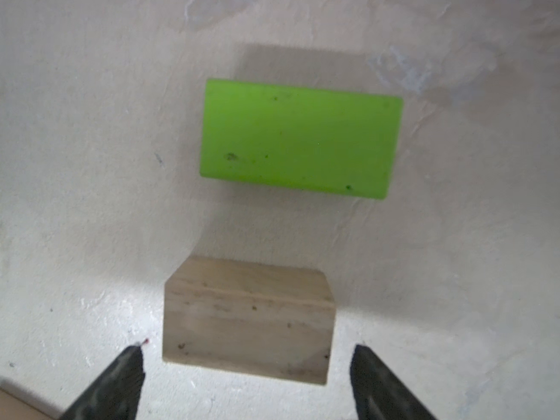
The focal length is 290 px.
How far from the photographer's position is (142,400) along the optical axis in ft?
0.45

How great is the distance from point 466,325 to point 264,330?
8.9cm

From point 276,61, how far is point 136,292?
11.4 cm

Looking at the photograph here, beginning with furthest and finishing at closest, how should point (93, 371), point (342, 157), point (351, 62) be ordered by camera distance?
point (93, 371), point (351, 62), point (342, 157)

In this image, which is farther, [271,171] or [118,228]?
[118,228]

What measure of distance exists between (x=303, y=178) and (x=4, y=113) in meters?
0.14

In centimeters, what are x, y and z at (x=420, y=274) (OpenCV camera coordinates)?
(5.7, 2.5, 13.0)

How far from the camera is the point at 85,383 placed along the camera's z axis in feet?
0.45

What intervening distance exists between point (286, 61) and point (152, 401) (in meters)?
0.16

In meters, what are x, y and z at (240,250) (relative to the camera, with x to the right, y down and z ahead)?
(-0.018, 0.016, 0.126)

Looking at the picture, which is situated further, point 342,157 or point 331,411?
point 331,411

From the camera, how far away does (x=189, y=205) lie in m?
0.12

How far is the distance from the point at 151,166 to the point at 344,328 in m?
0.11

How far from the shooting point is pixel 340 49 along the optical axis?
0.12 m

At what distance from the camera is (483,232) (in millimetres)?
127

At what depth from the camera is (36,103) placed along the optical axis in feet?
0.38

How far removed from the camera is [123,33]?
4.38 inches

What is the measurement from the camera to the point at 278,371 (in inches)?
4.25

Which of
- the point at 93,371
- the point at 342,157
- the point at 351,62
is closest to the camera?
the point at 342,157

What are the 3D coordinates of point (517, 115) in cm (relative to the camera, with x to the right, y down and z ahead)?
(8.9, -3.4, 12.0)

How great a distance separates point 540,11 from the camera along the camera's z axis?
0.12 metres

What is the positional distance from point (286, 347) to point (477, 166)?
9.8cm

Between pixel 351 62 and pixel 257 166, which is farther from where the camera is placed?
pixel 351 62
